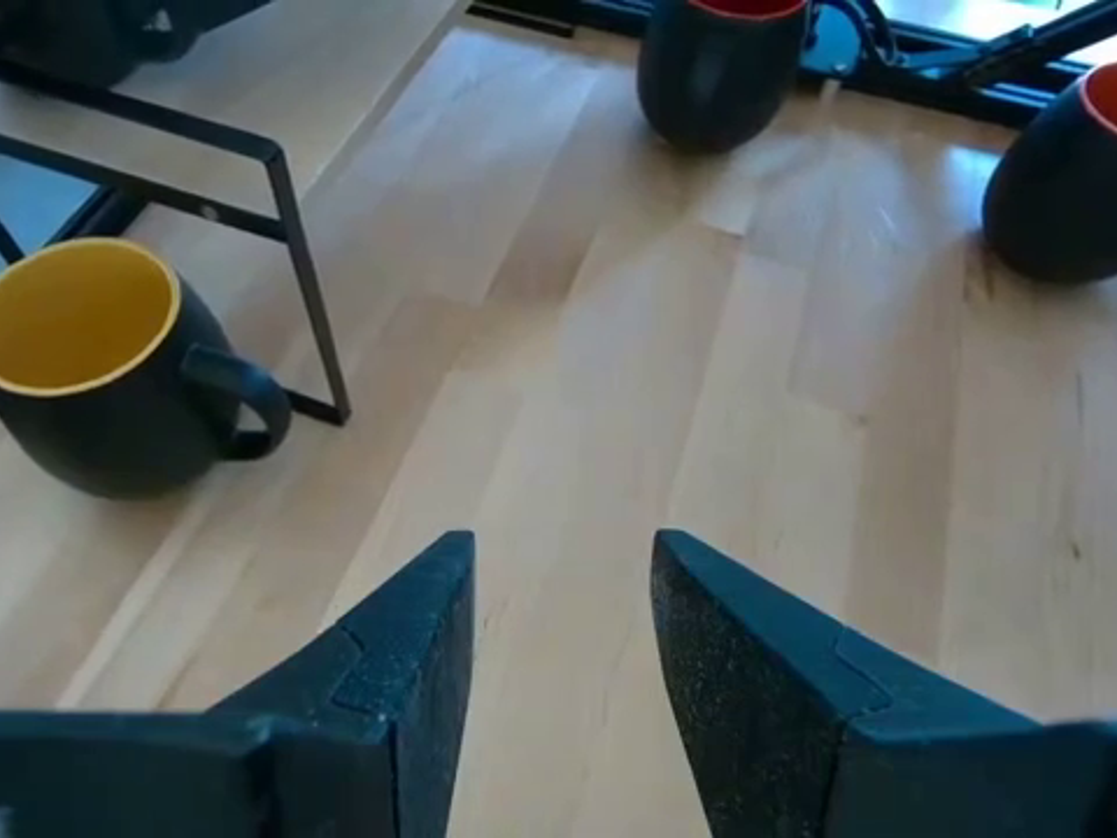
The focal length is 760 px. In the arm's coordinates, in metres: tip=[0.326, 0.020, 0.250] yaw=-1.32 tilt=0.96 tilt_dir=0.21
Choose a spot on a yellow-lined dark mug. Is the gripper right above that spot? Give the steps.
Yellow-lined dark mug: at (119, 385)
Going straight down, the gripper lands at: (487, 815)
Offset right in the image ≈ -0.155 m
Offset up in the image ≈ 0.141 m
Image right, in the arm's axes = (cos(yaw), sin(yaw)) = (cos(-1.32), sin(-1.32)) = (0.248, -0.969)
Image up, in the arm's axes = (-sin(yaw), cos(yaw)) = (0.969, 0.248)
Move = offset right × image right + offset up × image up = -0.155 × (0.248, -0.969) + 0.141 × (0.969, 0.248) = (0.098, 0.185) m
Target = tip + move = (0.326, 0.020) + (0.098, 0.185) = (0.424, 0.205) m
Length of the move = √(0.098² + 0.185²) = 0.209 m
Lined up (within 0.02 m)? 0.209 ≥ 0.02, so no
